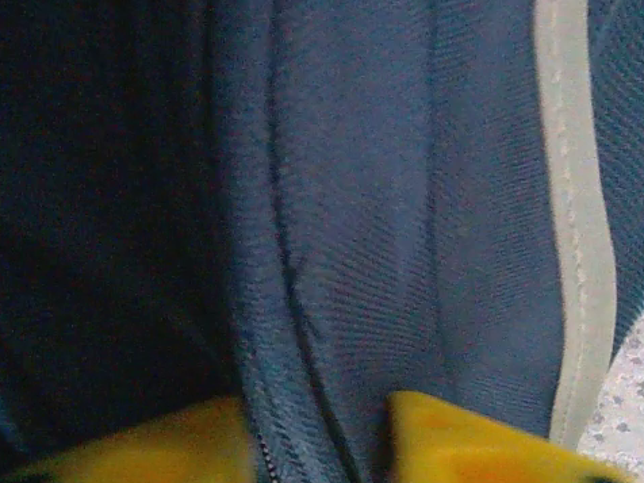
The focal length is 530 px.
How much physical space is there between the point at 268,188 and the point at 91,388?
0.045m

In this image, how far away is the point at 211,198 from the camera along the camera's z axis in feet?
0.205

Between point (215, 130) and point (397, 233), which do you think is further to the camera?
point (397, 233)

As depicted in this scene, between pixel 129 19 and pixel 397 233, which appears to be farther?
pixel 397 233

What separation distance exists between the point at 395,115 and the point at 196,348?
0.149ft

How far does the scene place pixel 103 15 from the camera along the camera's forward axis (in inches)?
2.41

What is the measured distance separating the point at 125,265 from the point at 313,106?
0.115ft

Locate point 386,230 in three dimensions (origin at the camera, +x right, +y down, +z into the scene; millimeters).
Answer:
(10, -2, 82)

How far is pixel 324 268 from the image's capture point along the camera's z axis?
72mm

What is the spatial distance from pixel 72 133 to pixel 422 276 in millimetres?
59

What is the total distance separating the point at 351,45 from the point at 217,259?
0.105ft

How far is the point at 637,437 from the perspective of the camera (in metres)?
0.694

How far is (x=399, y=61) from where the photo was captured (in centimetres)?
7.5

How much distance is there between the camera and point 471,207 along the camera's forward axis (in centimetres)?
9.7

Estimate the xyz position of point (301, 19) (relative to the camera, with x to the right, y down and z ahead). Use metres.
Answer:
(-0.002, -0.025, 0.059)

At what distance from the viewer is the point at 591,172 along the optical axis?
0.346ft

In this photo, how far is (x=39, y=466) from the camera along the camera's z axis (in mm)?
65

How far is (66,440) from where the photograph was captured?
0.270 ft

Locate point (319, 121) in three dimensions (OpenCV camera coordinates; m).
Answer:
(0.000, -0.015, 0.065)

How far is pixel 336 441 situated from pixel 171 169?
45mm
